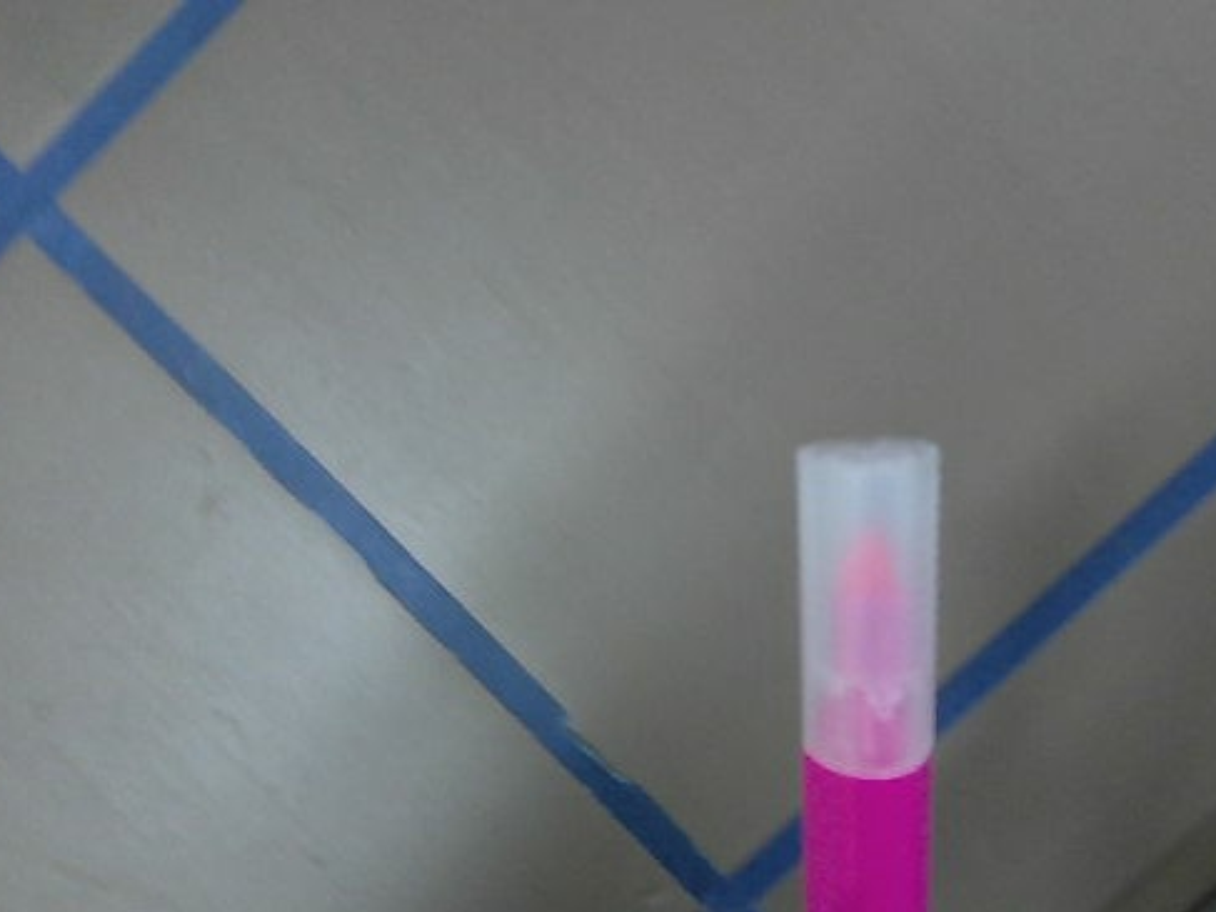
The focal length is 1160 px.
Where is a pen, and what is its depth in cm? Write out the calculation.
Pixel: (870, 493)
Edge pixels: (805, 819), (927, 819)
Size in the image = 927 - 805 = 122 px
Real size ≈ 1.5 cm
Distance from the camera = focal length * real size / size in the image = 1160 * 1.5 / 122 = 14.3 cm
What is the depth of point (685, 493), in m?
0.276
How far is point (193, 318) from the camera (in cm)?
26.8
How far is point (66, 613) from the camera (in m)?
0.275
